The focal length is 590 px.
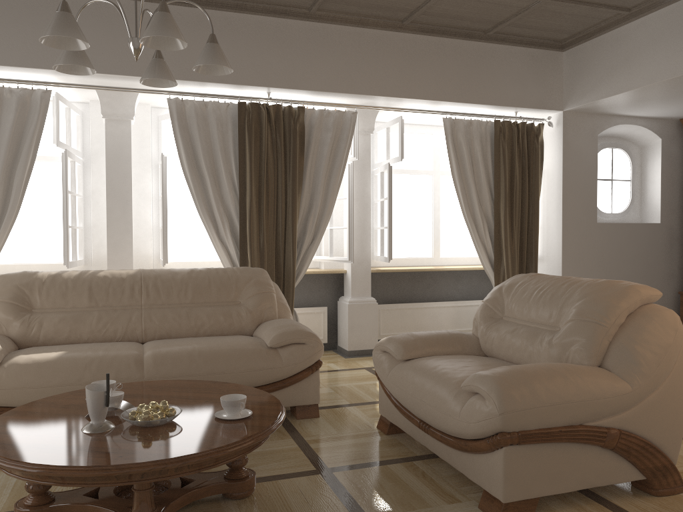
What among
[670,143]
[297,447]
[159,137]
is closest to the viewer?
[297,447]

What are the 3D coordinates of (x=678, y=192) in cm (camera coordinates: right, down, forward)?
(347, -66, 609)

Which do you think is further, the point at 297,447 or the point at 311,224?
the point at 311,224

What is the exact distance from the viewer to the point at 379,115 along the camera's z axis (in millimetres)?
5746

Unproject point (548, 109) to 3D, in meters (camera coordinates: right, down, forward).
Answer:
(1.94, -1.38, 5.55)

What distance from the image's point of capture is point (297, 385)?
142 inches

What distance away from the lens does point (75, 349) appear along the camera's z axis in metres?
3.35

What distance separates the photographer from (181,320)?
3.84 metres

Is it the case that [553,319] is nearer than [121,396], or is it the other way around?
[121,396]

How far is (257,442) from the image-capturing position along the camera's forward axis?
7.04 ft

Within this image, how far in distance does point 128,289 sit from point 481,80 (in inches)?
138

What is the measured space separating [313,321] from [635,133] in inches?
149

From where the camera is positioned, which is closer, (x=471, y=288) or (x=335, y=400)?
(x=335, y=400)

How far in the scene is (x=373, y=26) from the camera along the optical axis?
4.89 metres

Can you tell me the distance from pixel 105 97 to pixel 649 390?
4.32 metres

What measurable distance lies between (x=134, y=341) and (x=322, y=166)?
2132mm

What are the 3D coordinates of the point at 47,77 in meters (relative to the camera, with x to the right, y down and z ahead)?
(-2.18, -1.32, 4.38)

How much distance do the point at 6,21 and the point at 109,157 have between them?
1.17 metres

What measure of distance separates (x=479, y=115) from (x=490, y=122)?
0.18m

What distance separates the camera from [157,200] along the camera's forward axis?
539 cm

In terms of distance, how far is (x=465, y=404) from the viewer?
2481 millimetres

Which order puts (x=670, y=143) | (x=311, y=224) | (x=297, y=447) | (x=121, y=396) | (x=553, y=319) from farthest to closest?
(x=670, y=143), (x=311, y=224), (x=297, y=447), (x=553, y=319), (x=121, y=396)

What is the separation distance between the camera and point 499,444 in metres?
2.27
